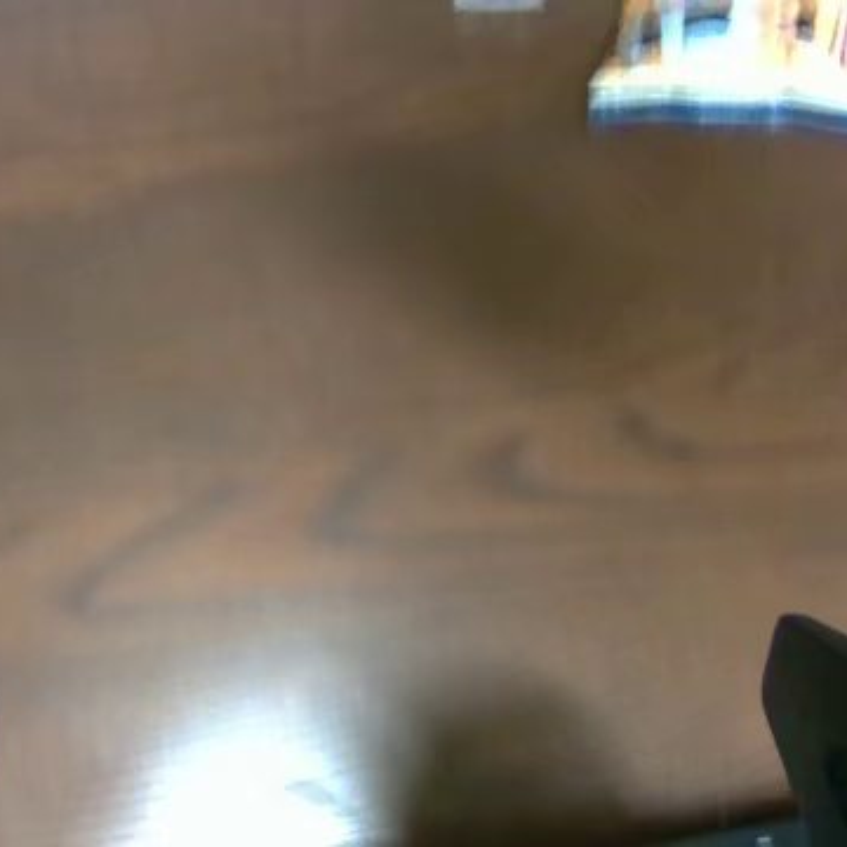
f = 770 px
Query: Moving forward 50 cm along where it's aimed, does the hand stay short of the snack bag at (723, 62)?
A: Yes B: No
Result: B
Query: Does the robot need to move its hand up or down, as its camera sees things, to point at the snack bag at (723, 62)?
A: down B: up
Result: B
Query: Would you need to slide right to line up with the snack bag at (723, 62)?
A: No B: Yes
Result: B
